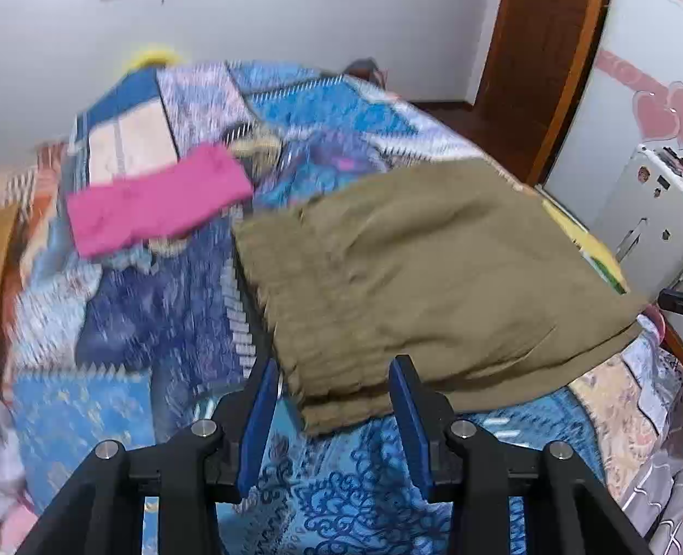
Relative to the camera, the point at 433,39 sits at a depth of 1.68 m.
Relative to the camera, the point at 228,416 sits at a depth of 0.08 m.
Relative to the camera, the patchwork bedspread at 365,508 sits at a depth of 0.14 m.
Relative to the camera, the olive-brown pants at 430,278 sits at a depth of 0.22 m.
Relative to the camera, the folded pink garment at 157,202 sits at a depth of 0.42 m.
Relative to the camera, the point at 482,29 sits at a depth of 1.74 m.
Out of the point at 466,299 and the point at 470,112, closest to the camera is the point at 466,299.
